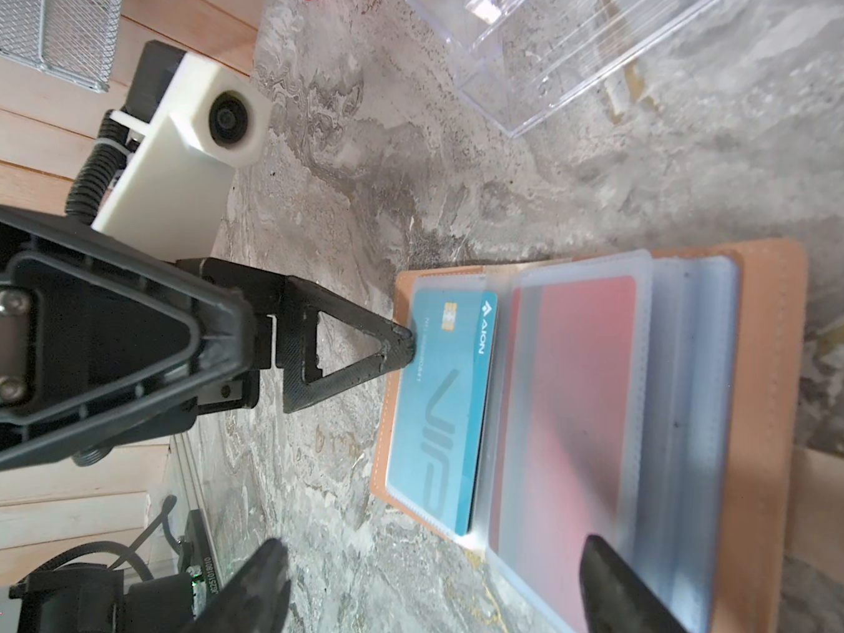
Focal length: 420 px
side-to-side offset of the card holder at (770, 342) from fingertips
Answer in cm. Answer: right by 7.7 cm
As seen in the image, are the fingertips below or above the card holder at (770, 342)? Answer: below
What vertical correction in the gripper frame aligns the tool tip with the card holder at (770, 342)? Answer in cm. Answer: up by 4.1 cm
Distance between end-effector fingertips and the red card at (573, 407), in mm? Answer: roughly 56 mm
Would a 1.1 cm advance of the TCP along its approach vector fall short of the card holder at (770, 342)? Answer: yes
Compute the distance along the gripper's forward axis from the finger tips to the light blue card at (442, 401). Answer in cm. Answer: roughly 7.9 cm
